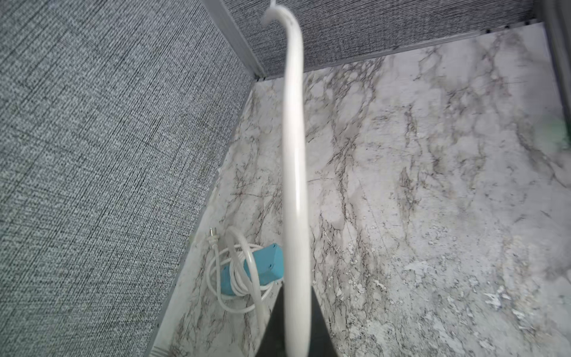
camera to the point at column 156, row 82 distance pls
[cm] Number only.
46.8
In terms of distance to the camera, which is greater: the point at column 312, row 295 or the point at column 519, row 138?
point at column 519, row 138
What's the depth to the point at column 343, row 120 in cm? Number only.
47.4
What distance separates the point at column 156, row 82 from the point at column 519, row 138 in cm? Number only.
71.7
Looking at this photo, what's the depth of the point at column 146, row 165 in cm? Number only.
46.4
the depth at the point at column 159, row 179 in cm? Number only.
49.0
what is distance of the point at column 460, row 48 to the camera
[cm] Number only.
42.3
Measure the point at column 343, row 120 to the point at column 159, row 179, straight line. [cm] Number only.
46.6
